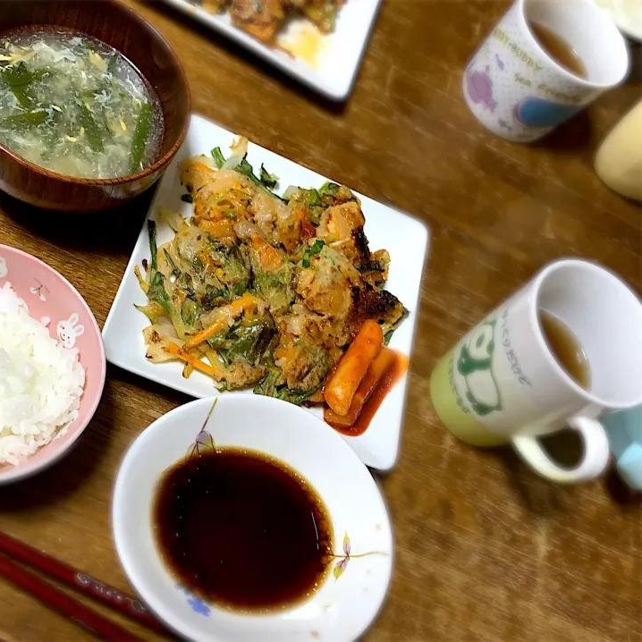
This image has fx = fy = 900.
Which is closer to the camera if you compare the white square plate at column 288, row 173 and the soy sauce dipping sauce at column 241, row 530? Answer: the soy sauce dipping sauce
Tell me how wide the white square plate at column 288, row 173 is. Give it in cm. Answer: approximately 15.1 centimeters
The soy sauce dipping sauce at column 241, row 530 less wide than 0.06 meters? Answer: no
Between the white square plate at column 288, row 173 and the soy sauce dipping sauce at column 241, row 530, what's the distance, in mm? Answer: approximately 203 millimeters
